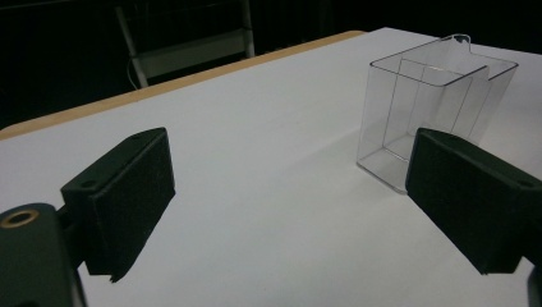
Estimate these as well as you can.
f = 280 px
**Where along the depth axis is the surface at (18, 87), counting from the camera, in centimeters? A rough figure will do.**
About 167 centimeters.

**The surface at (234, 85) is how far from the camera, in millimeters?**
About 473 millimeters.

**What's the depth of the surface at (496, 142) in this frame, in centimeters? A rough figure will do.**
About 30 centimeters.

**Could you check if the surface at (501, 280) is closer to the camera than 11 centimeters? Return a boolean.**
False

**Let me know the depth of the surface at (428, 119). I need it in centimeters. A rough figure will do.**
About 21 centimeters.

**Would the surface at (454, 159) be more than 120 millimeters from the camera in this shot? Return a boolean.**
False

